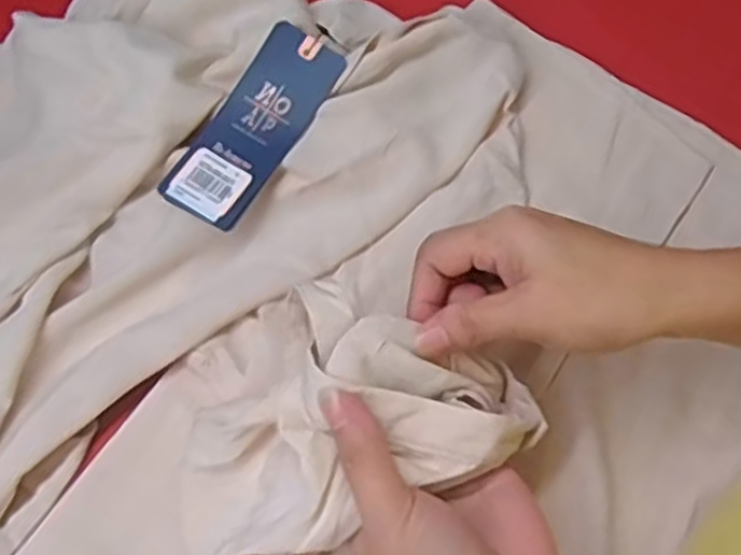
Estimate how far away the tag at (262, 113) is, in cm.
44.3
